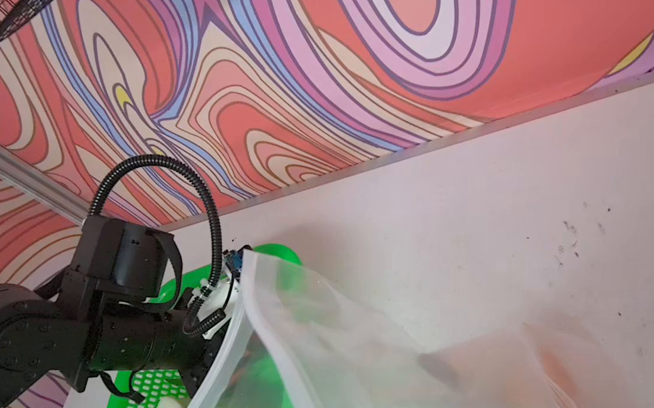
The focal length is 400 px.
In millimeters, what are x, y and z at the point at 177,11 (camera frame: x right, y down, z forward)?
(-181, -219, 526)

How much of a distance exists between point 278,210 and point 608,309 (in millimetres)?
480

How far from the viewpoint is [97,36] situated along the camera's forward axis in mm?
573

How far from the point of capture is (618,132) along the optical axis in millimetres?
422

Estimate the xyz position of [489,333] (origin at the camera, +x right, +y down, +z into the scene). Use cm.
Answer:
(16.1, 12.0, 37.2)

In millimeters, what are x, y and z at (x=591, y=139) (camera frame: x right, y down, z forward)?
(297, -67, 435)

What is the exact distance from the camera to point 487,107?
0.54 metres

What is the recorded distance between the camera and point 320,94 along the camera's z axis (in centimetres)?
57.3

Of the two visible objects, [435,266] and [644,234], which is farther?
[435,266]

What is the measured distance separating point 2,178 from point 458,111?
31.48 inches

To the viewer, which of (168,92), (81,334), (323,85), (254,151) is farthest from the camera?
(254,151)

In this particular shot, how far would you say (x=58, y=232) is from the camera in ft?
2.69

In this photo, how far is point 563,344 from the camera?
1.097 ft

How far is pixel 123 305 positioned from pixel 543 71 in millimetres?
520

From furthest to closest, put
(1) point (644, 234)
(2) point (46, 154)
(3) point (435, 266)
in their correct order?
(2) point (46, 154) > (3) point (435, 266) > (1) point (644, 234)

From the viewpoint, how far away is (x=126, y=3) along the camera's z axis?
0.53 meters

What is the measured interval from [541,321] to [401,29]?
1.128 feet

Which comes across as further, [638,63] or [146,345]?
[638,63]

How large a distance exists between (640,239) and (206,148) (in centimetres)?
60.8

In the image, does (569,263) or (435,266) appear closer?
(569,263)

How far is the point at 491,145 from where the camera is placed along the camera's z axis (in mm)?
506

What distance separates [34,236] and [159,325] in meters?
0.57

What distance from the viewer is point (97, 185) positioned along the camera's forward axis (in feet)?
2.66
